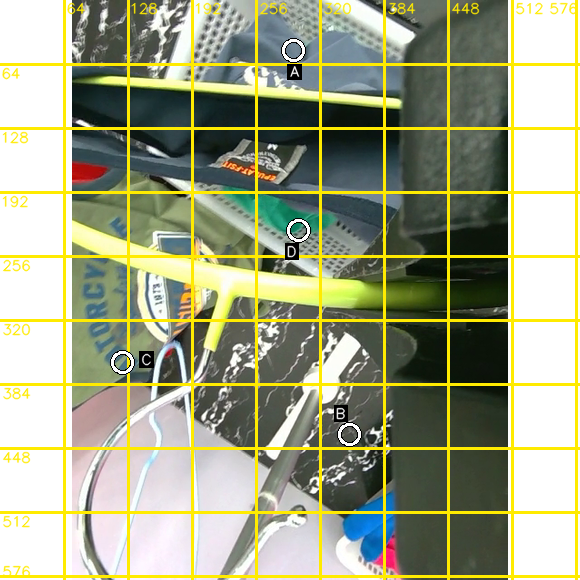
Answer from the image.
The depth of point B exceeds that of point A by 10 inches.
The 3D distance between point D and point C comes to 12 inches.
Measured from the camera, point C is 19 inches away.
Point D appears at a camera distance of 19 inches.
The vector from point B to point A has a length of 23 inches.
